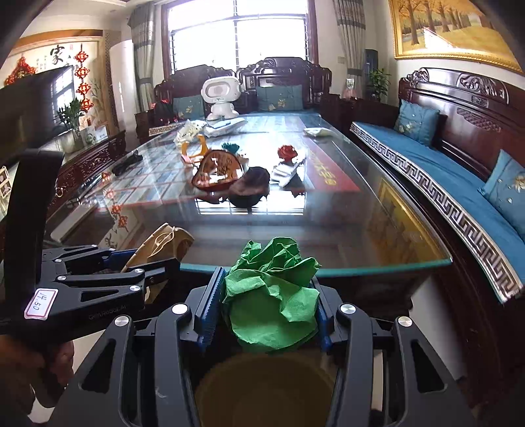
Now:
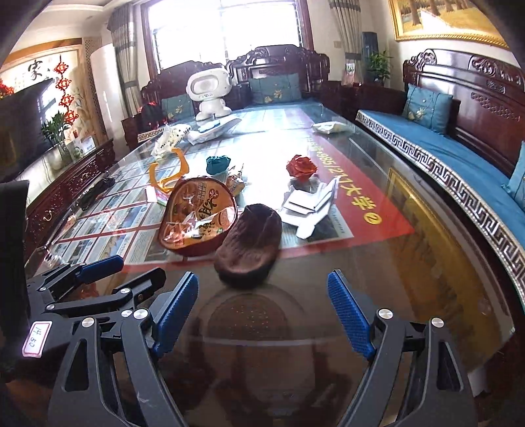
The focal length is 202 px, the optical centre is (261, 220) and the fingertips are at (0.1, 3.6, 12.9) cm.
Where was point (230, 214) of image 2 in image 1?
[238, 172]
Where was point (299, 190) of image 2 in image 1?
[283, 164]
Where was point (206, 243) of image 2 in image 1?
[223, 185]
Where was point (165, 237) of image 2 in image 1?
[197, 182]
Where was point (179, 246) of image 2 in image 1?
[205, 186]
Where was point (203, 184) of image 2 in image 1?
[224, 154]
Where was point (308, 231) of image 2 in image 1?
[285, 182]
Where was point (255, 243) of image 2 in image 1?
[253, 185]
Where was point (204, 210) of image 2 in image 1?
[222, 171]
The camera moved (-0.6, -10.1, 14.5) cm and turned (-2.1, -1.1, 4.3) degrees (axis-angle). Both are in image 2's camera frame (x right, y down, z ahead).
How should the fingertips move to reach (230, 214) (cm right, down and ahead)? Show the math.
Same point in image 1: (238, 172)
Lens distortion: small
Without the rotation = (238, 172) rotated by (2.1, 1.1, -4.3) degrees = (238, 166)
Shift in y = 166 - 214 = -48 px
Pixels from centre = 166 - 220 = -54 px
Depth = (focal length · move down - pixels from centre · move ahead) / shift = (202 · (-10.1) - (-54) · 14.5) / (-48) = (-2040.2 - (-783)) / (-48) = -1257.2 / (-48) = 26.2 cm
Right of the camera = (x - centre x) · depth / focal length = (230 - 261) · 26.2 / 202 = -4.0 cm
Down from the camera = (y - centre y) · depth / focal length = (214 - 220) · 26.2 / 202 = -0.8 cm
From the fingertips = (right, down, depth) - fingertips = (-4.0, -0.8, 26.2) - (0.1, 3.6, 12.9) = (-4.1, -4.4, 13.3) cm
Would closing now pinch that exact spot? no
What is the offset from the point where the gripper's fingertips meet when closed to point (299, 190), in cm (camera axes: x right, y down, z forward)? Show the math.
Same point in image 1: (283, 164)
Lens distortion: small
Without the rotation = (283, 164) rotated by (2.1, 1.1, -4.3) degrees = (283, 154)
Shift in y = 154 - 190 = -36 px
Pixels from centre = 154 - 220 = -66 px
Depth = (focal length · move down - pixels from centre · move ahead) / shift = (202 · (-10.1) - (-66) · 14.5) / (-36) = (-2040.2 - (-957)) / (-36) = -1083.2 / (-36) = 30.1 cm
Right of the camera ≈ 5.8 cm
Down from the camera ≈ -4.5 cm
From the fingertips = (right, down, depth) - fingertips = (5.8, -4.5, 30.1) - (0.1, 3.6, 12.9) = (5.7, -8.1, 17.2) cm
Would closing now pinch that exact spot? no
